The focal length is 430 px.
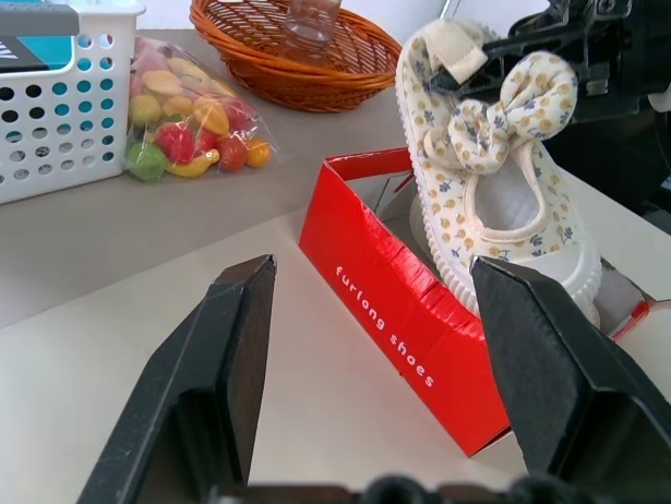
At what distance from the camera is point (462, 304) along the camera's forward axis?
23.7 centimetres

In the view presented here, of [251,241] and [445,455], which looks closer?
[445,455]

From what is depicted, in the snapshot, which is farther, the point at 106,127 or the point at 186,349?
the point at 106,127

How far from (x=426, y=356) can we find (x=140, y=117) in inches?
11.14

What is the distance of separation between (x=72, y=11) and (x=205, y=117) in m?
0.136

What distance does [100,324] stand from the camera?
253 millimetres

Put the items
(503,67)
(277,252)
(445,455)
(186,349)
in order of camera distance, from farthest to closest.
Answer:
(277,252), (445,455), (503,67), (186,349)

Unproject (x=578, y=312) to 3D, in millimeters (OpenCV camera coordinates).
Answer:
(41, 10, 72)

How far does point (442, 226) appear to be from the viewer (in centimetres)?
24.7

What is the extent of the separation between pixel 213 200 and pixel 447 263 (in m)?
0.203

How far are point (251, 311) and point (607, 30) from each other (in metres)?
0.204

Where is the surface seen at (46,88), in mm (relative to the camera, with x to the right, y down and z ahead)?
(-174, -99, 257)

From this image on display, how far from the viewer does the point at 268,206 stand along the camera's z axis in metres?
0.368

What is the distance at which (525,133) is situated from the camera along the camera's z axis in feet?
0.620

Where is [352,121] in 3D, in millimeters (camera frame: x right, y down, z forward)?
(23, -167, 547)

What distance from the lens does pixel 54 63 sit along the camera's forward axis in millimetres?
261

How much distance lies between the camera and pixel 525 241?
23.0 cm

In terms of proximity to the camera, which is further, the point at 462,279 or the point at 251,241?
the point at 251,241

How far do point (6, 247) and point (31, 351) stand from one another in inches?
3.28

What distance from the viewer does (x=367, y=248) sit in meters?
0.279

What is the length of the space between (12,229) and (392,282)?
0.251 m

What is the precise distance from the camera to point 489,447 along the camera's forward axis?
0.262m

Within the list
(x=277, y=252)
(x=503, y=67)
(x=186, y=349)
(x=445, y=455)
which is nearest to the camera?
(x=186, y=349)
